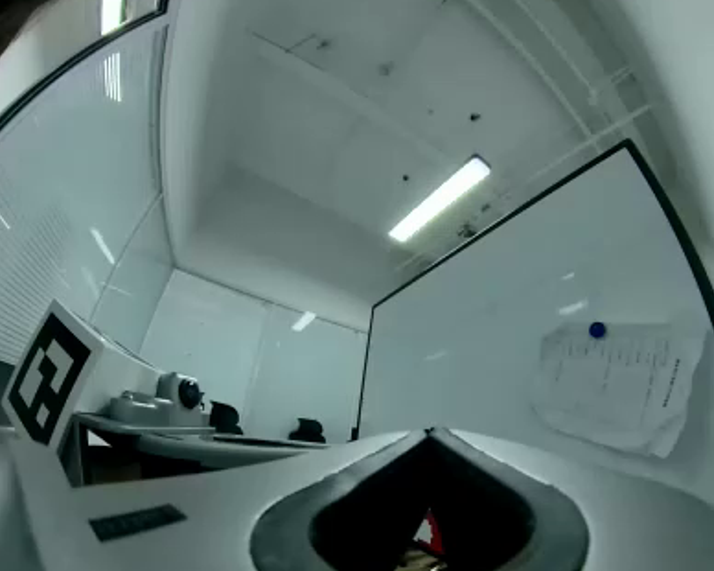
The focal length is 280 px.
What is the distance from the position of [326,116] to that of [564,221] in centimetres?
263.6

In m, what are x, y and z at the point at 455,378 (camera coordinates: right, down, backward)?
(0.257, 0.253, -0.688)

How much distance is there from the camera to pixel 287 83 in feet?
7.579

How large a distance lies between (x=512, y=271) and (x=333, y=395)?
2.986 m

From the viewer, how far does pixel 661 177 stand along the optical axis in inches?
60.85

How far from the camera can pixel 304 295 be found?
3.506 m

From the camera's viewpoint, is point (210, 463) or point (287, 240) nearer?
point (210, 463)

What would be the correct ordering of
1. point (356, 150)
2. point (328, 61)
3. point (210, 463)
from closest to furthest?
1. point (210, 463)
2. point (328, 61)
3. point (356, 150)

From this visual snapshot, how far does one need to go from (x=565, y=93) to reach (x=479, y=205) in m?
1.546

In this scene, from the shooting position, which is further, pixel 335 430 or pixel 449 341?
pixel 335 430

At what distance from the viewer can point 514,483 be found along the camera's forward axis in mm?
55

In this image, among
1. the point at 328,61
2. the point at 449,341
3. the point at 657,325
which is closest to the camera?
the point at 657,325

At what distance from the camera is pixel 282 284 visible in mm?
3468

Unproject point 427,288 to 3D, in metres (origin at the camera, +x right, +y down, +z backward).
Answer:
(0.253, 0.009, -0.976)

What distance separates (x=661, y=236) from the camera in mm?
296

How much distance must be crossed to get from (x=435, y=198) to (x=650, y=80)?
1.814 meters

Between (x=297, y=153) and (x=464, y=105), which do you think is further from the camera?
(x=297, y=153)

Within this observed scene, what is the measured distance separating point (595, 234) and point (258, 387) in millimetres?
3261

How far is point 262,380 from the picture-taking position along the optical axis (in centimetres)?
304.5

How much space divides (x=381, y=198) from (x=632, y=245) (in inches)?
123.12

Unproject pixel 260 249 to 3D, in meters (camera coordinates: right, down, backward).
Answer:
(-1.207, -0.442, -3.507)

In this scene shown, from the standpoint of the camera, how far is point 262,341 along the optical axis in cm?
321.0

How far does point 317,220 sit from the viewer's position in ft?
12.618
